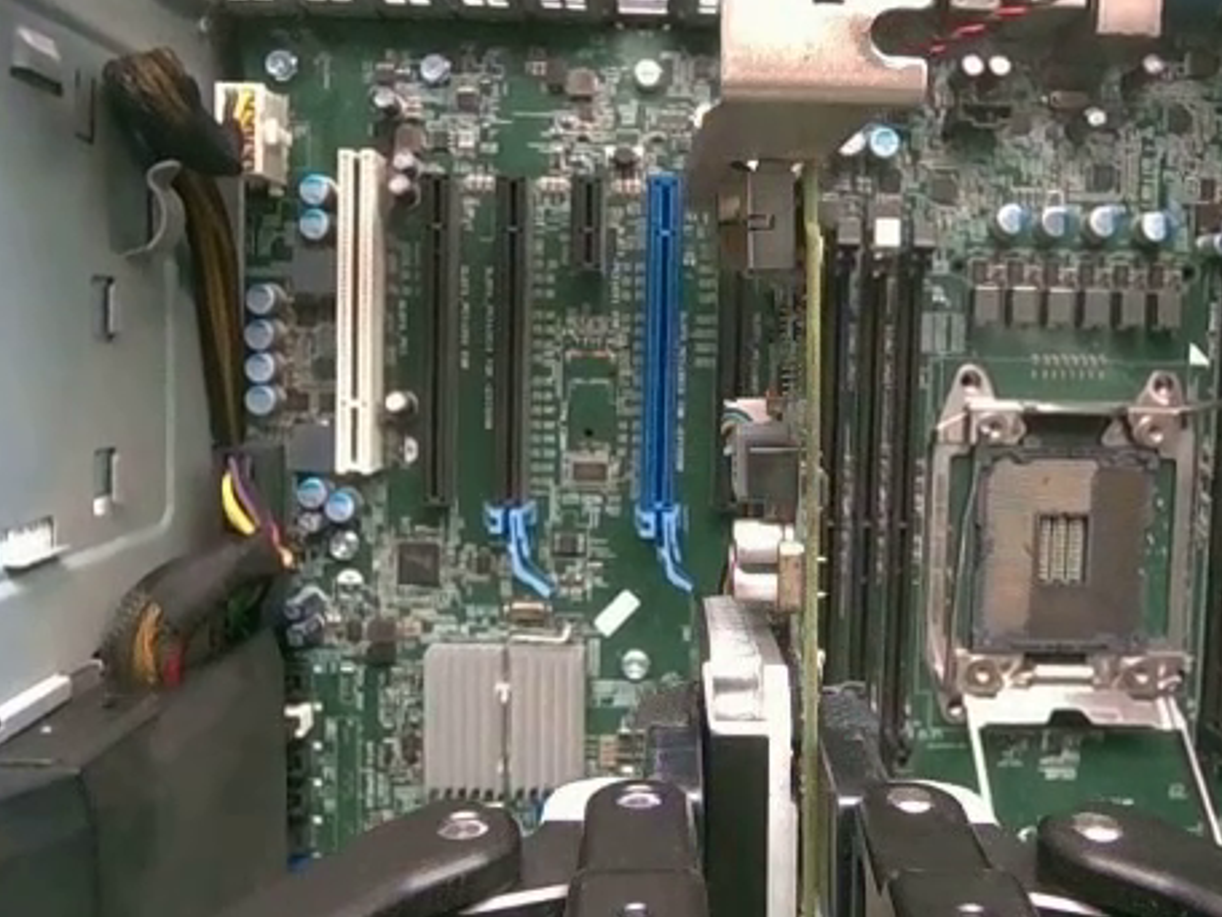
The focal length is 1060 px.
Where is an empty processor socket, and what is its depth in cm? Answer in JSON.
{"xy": [1057, 545], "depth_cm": 30.0}
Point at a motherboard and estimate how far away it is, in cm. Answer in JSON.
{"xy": [561, 414], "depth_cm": 29.4}
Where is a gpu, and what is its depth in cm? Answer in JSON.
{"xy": [749, 789], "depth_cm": 13.4}
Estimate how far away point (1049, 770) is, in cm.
30.6
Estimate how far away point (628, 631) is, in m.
0.297
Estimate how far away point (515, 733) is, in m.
0.291
